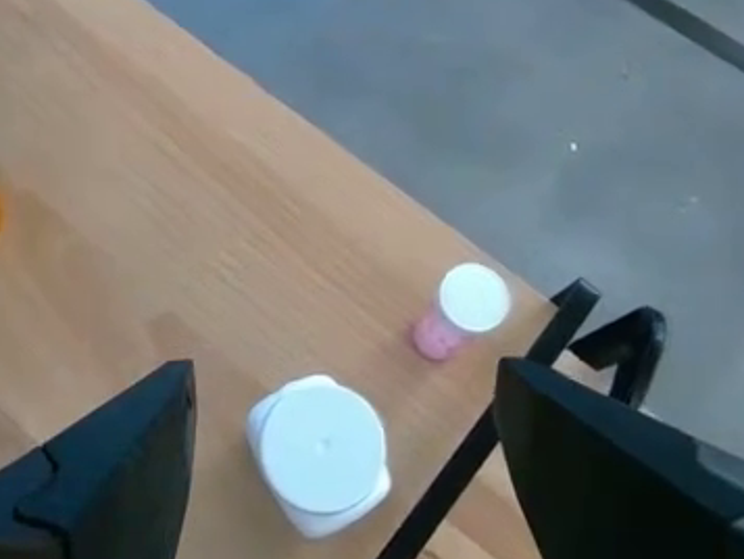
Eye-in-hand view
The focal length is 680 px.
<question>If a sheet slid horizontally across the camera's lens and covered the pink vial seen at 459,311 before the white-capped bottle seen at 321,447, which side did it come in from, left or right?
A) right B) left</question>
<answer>A) right</answer>
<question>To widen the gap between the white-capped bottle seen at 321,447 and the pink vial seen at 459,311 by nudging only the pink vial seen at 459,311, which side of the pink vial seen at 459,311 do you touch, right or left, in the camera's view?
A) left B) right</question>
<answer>A) left</answer>
